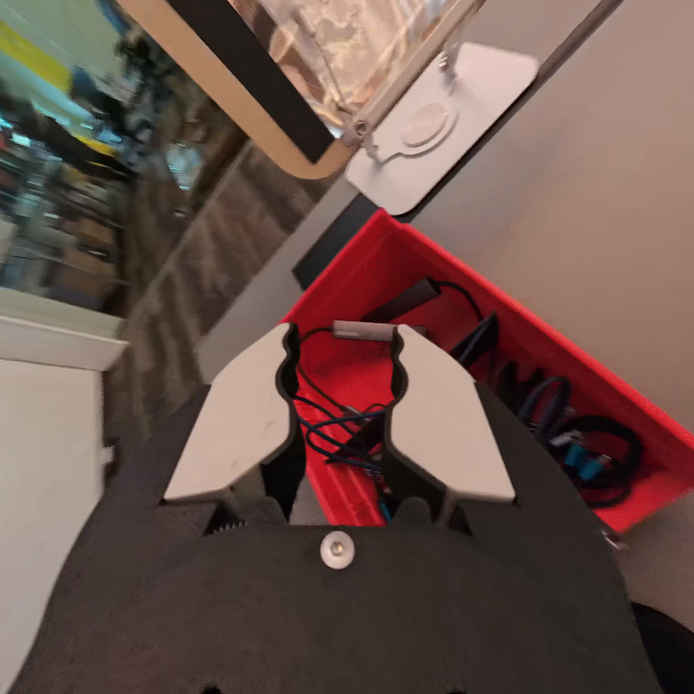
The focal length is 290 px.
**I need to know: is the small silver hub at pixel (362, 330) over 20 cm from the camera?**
yes

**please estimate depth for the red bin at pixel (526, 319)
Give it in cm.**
approximately 19.3 cm

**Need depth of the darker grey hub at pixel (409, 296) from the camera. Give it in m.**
approximately 0.287 m

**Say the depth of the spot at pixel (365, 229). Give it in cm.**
approximately 28.7 cm

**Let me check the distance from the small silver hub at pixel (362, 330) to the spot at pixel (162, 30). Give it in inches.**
approximately 11.5 in

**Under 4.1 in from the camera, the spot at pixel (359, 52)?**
no

